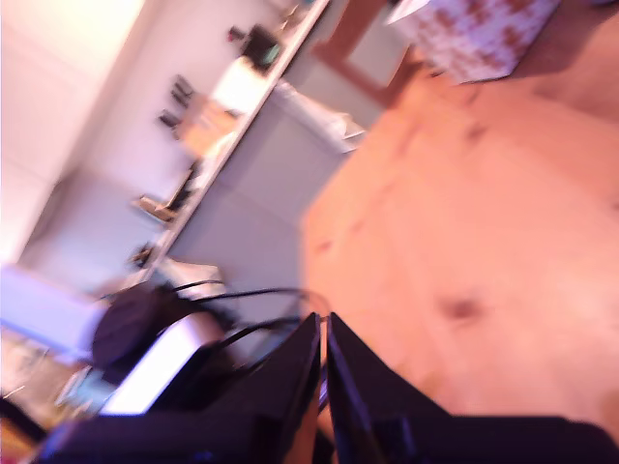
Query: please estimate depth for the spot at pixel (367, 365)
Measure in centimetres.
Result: 9.6 cm
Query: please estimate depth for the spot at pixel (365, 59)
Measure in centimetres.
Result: 185.4 cm
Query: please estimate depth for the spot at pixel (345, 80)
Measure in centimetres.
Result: 79.4 cm
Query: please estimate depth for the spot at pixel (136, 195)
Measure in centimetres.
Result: 242.6 cm
